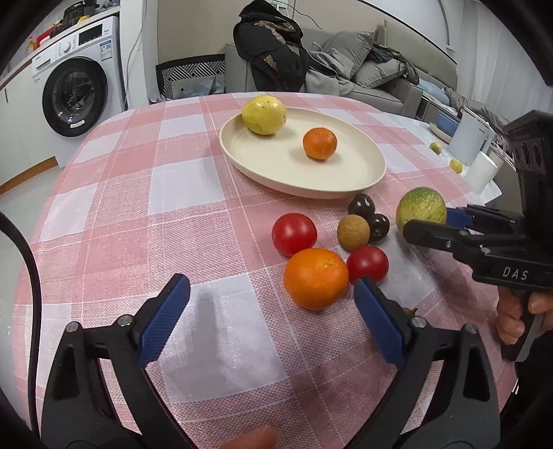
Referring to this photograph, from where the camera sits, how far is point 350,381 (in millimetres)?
94

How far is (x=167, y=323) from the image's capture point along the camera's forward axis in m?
0.079

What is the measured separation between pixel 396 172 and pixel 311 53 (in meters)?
1.157

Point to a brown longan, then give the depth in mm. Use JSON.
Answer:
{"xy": [353, 232], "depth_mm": 148}

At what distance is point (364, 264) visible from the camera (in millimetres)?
128

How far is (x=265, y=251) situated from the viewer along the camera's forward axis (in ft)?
0.507

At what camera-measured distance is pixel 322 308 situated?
4.56 inches

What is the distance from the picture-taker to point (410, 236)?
0.442 feet

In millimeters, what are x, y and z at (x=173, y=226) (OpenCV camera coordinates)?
(-80, 8, 161)

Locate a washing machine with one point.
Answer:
(74, 97)

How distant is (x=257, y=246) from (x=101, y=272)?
130 millimetres

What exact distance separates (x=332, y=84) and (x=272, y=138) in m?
0.952

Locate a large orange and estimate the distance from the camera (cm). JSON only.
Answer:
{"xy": [315, 278], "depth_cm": 11.2}

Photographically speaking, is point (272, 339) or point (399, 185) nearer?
point (272, 339)

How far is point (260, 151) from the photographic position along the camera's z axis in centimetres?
23.9

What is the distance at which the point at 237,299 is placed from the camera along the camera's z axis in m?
0.128

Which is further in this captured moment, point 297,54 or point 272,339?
point 297,54

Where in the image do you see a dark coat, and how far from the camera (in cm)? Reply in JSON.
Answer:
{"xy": [273, 52], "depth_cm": 68.7}

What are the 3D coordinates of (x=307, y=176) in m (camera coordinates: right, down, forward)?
(0.038, -0.042, 0.217)

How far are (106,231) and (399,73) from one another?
1733mm

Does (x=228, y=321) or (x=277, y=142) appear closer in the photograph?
(x=228, y=321)
